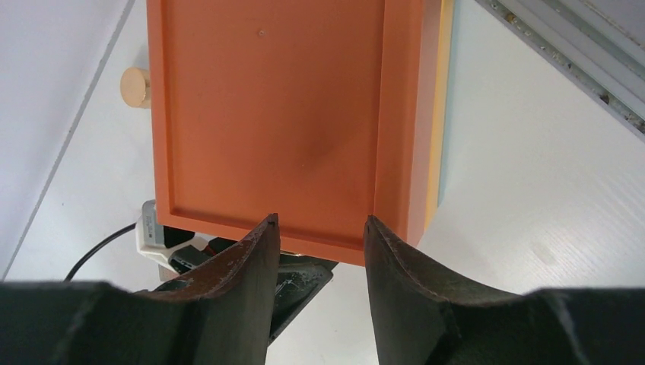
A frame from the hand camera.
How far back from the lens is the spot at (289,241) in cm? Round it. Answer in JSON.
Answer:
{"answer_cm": 18}
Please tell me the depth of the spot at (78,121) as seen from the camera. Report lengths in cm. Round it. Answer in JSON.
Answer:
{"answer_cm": 60}
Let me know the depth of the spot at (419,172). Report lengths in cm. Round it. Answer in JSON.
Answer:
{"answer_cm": 17}
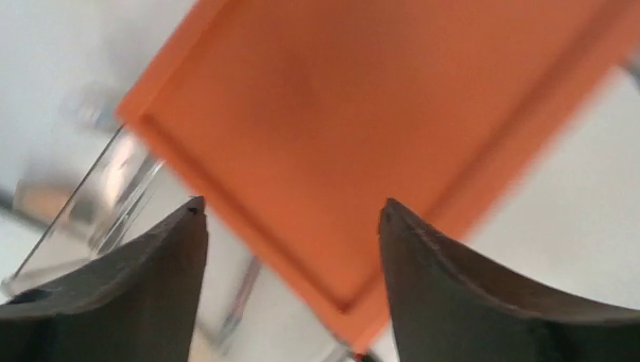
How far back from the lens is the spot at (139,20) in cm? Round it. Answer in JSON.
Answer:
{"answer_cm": 46}
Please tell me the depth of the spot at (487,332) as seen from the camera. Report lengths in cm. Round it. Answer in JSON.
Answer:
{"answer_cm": 7}
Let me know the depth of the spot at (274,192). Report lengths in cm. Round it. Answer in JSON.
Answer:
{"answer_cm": 20}
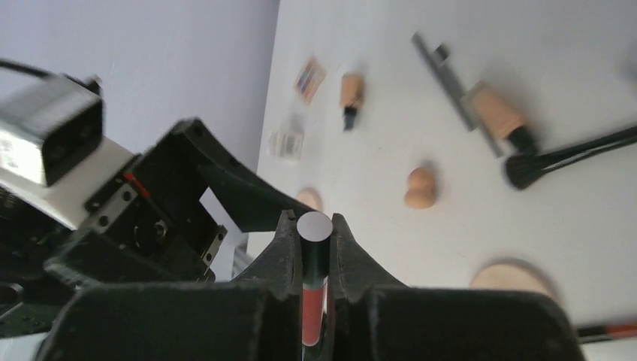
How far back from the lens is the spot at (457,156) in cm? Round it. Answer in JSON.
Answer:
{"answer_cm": 41}
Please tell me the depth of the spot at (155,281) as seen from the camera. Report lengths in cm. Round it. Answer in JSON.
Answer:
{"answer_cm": 17}
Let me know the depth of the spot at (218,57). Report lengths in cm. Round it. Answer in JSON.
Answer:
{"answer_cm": 79}
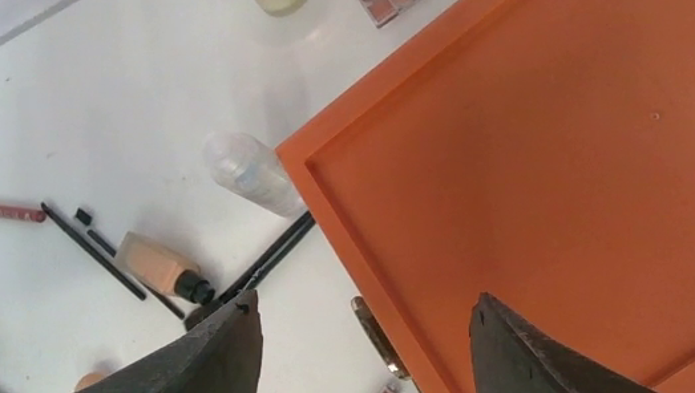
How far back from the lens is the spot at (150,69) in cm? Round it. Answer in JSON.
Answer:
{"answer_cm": 59}
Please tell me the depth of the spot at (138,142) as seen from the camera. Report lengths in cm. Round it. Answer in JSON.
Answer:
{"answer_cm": 57}
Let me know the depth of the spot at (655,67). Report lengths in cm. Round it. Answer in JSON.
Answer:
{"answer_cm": 18}
